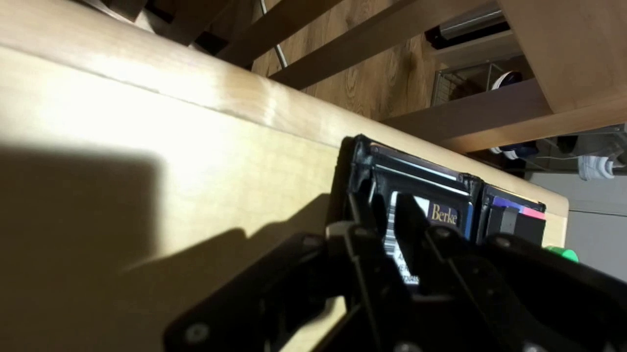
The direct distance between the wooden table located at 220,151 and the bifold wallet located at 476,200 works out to 17cm.
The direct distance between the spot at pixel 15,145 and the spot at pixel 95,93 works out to 3cm.
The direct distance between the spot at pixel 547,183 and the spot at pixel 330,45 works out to 188cm.
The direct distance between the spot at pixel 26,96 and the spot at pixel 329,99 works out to 116cm.
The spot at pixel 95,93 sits 12cm from the camera.
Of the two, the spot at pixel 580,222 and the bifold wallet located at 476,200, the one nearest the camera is the bifold wallet located at 476,200.
